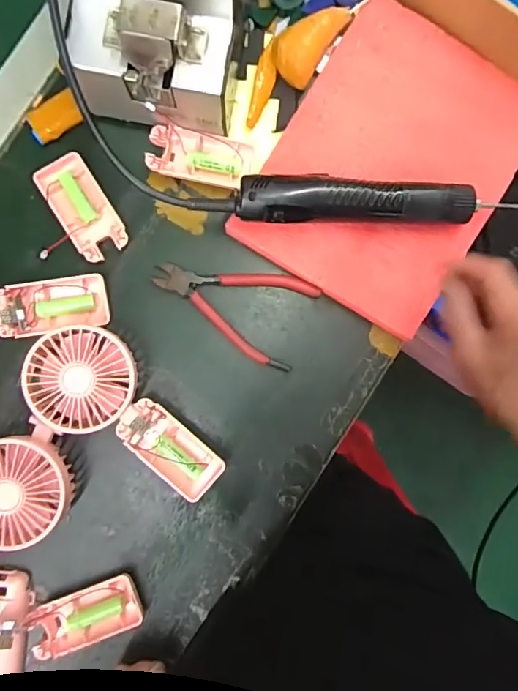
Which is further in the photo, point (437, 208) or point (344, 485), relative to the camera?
point (344, 485)

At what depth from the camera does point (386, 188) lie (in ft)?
1.29

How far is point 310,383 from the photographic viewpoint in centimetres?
44.1

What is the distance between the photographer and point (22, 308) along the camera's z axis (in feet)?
1.34

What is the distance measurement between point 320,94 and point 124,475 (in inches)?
15.10

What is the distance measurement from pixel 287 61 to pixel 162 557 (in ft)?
1.48

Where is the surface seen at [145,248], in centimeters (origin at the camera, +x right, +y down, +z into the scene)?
(-10.4, -8.9, 43.7)

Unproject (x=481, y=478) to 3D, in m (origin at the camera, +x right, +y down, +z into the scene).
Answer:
(0.520, 0.311, 1.117)

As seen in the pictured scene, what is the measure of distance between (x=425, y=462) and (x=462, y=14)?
1015mm

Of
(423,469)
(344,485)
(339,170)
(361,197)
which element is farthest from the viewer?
(423,469)

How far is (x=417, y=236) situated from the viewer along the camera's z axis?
0.43 meters

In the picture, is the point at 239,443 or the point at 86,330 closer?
the point at 86,330

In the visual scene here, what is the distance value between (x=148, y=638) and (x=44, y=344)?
273 millimetres

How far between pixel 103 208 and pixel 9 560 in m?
0.33

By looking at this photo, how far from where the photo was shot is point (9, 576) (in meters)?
0.41

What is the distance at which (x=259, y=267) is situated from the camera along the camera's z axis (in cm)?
43.6

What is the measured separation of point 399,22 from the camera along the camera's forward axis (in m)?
0.43

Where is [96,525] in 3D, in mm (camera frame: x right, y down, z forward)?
(-144, 160, 424)

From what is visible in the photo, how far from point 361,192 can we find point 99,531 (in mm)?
368

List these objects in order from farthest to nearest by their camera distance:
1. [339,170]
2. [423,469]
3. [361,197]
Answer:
[423,469]
[339,170]
[361,197]

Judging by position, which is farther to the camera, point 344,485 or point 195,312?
point 344,485

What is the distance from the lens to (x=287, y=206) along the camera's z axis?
1.289 feet

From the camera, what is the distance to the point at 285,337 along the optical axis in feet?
1.44
